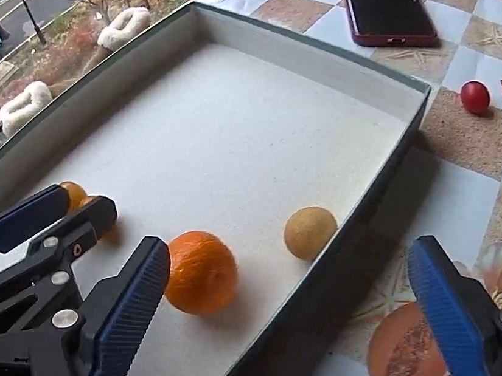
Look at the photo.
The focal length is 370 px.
If the dark phone at (386, 10) and the large orange at (201, 280) were packed into a tray keeping their left-to-right order from the photo, which end would the large orange at (201, 280) go in, left or right? Format: JSON
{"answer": "left"}

If you cropped inward from the right edge of this photo, which would be cut off first, the large orange at (201, 280) or the tan round fruit at (311, 232)? Format: JSON
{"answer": "the tan round fruit"}

Under the convention that brightness falls off with distance from the lens in a depth image, which object shows up more brightly, the dark phone at (386, 10) or the tan round fruit at (311, 232)? Format: JSON
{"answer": "the tan round fruit"}

If a grayscale depth render shows close things white and distant things black, which would be blacker, the dark phone at (386, 10) or the tan round fruit at (311, 232)? Format: JSON
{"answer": "the dark phone"}

After spinning the image a half circle, would the dark phone at (386, 10) lie right or left of centre? Format: JSON
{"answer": "left"}

